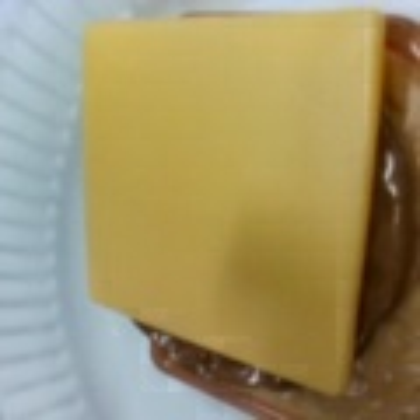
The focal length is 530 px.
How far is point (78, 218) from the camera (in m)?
0.15
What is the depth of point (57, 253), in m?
0.16
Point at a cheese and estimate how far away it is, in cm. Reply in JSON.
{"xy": [229, 162], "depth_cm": 9.4}
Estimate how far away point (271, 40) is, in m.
0.09
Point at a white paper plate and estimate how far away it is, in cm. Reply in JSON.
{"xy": [64, 355], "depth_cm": 16.1}
